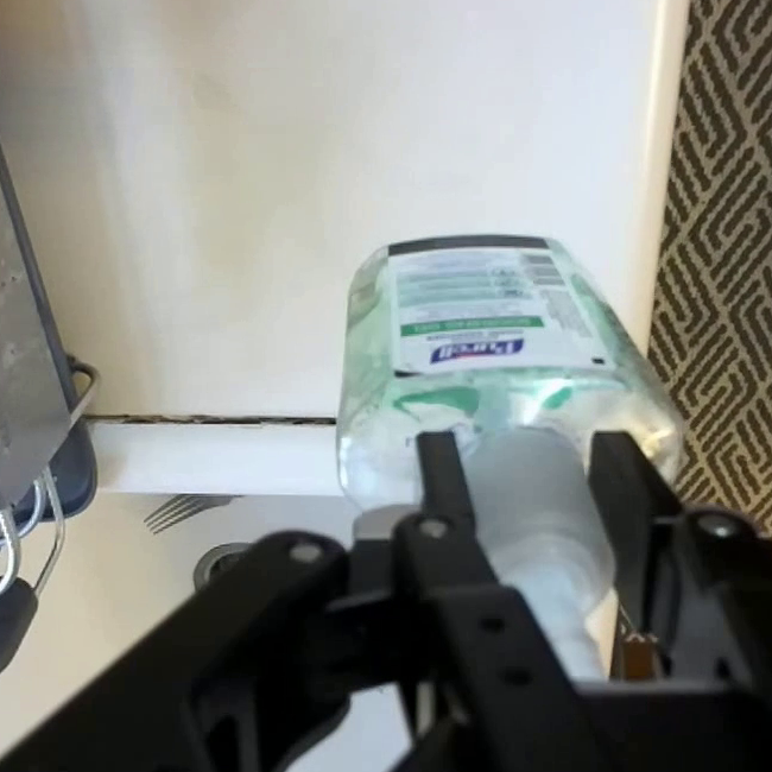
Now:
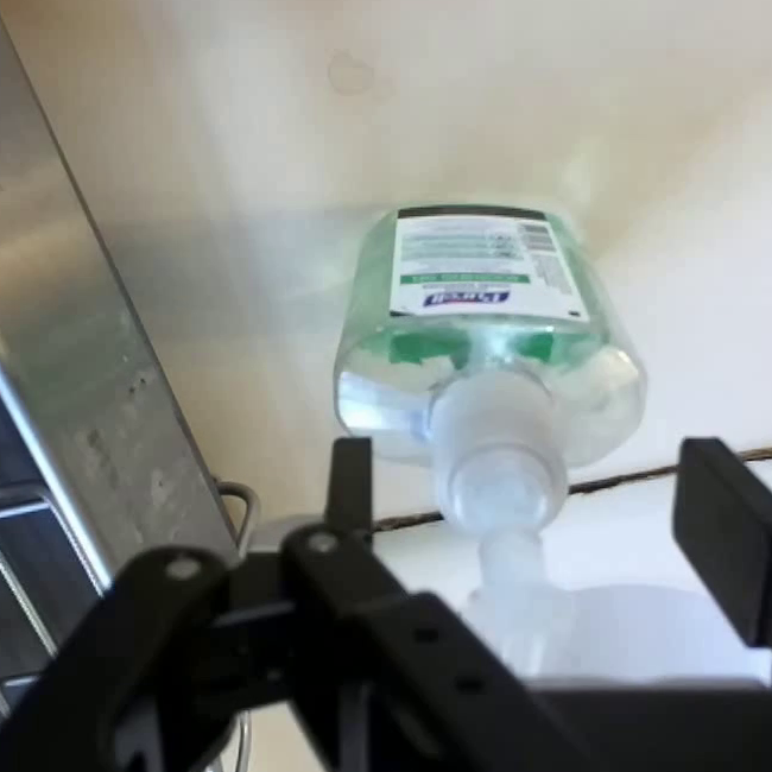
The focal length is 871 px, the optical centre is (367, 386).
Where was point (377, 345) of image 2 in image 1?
moved
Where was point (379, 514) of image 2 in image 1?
[193, 412]
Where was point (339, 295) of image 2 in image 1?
[184, 245]
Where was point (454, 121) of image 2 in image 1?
[282, 141]
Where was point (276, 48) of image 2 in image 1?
[162, 59]
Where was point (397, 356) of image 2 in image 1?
moved
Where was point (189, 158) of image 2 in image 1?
[88, 121]
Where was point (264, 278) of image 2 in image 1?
[131, 220]
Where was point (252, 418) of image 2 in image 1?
[108, 320]
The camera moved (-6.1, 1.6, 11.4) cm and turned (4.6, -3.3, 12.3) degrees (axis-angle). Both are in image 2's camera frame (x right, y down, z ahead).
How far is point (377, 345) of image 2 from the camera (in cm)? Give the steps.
Match in image 1: it moved, so can't triangulate
Depth by eye ≈ 20.4 cm
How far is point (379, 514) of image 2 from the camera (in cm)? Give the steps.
Match in image 1: (193, 412)
Lens distortion: small
Without the rotation = (193, 412) rotated by (-4.6, 3.3, -12.3) degrees = (260, 512)
Parallax in x = 260 − 379 = -119 px
Pixels from centre = 260 − 367 = -107 px
Depth = (focal length × move right − pixels from centre × move ahead) ÷ parallax = (871 × (-6.1) − (-107) × 11.4) ÷ (-119) = (-5313.1 − (-1219.8)) ÷ (-119) = -4093.3 ÷ (-119) = 34.4 cm
